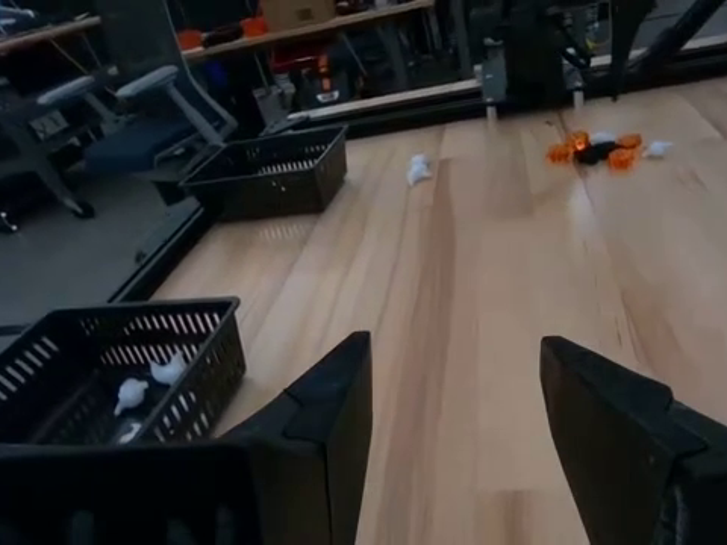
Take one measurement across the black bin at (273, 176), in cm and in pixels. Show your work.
Physical size ≈ 16.9 cm
Edge pixels: (182, 184), (346, 168)
Size in pixels = √((346 - 182)² + (184 - 168)²) = 165 px
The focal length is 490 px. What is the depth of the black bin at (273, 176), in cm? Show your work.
Depth = focal length · physical size / size in pixels = 490 · 16.9 / 165 = 50.2 cm
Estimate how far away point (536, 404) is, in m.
0.26
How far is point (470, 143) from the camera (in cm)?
57.0
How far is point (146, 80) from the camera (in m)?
1.87
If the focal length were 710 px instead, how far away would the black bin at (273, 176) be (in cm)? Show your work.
Depth = focal length · physical size / size in pixels = 710 · 16.9 / 165 = 72.7 cm
